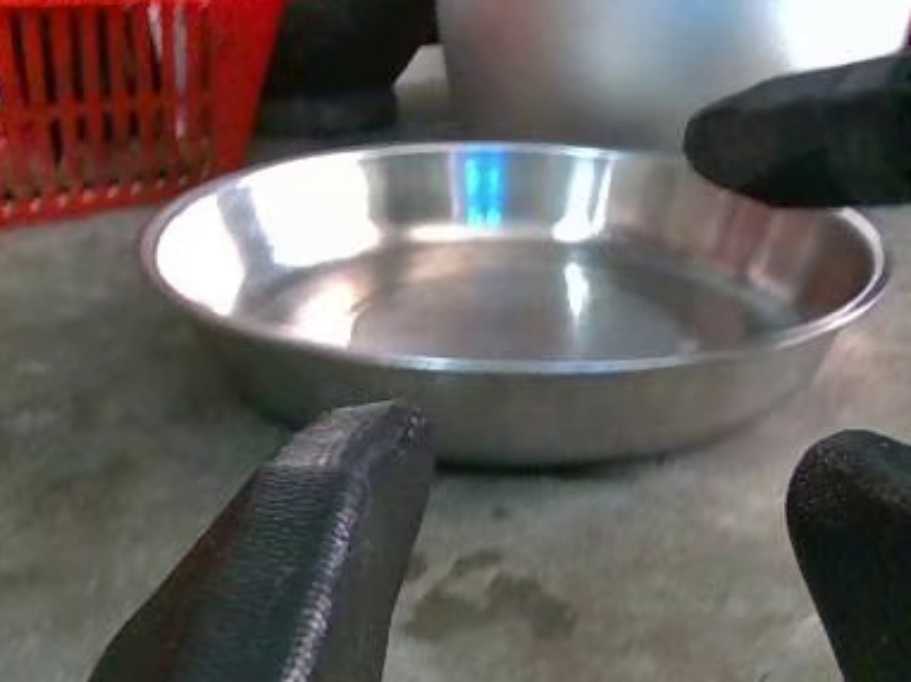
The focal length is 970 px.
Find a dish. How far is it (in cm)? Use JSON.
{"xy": [494, 294], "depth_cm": 29.1}
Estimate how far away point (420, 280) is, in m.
0.299
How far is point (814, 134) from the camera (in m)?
0.212
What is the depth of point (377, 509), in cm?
8.0
